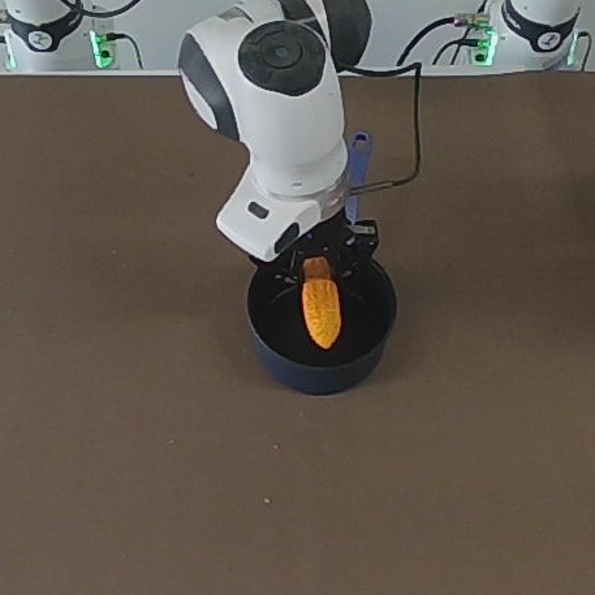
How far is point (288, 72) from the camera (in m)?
0.61
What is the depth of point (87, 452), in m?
0.89
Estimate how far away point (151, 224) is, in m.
1.07
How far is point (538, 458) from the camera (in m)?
0.90
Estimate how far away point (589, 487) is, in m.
0.88
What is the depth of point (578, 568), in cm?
82.8
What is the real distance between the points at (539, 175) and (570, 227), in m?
0.10
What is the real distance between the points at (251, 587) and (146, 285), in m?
0.39
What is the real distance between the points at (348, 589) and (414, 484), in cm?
13.2
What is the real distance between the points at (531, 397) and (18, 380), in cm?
60.2
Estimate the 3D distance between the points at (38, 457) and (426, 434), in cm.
43.4
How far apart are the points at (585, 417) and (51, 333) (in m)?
0.64
